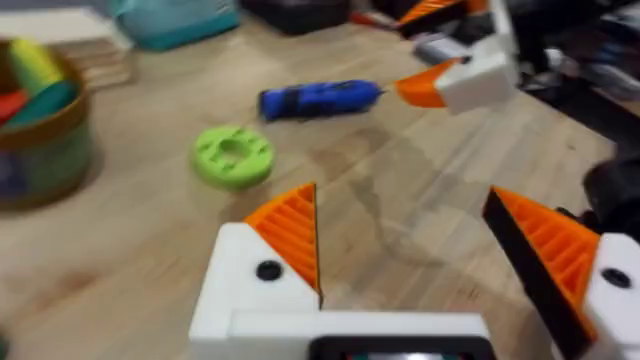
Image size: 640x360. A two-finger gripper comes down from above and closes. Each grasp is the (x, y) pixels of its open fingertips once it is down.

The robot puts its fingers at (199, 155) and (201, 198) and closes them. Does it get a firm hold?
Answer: No

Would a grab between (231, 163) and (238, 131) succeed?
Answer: Yes

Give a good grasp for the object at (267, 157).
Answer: [[231, 157], [234, 199]]

